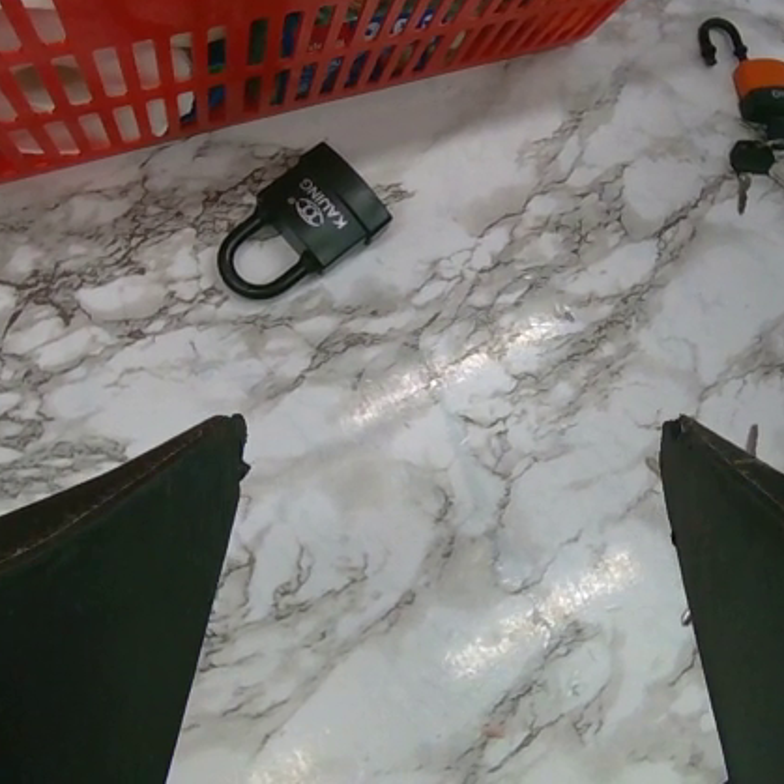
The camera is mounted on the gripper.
Query: Relative to the hand, does the black padlock at column 320, row 204 fall on the left or right? Tell me briefly.
Result: The answer is left.
Query: How far is it, along the gripper's heading, from the fingertips to the black padlock at column 320, row 204? Answer in cm. Tell me briefly.
Result: Approximately 21.8cm.
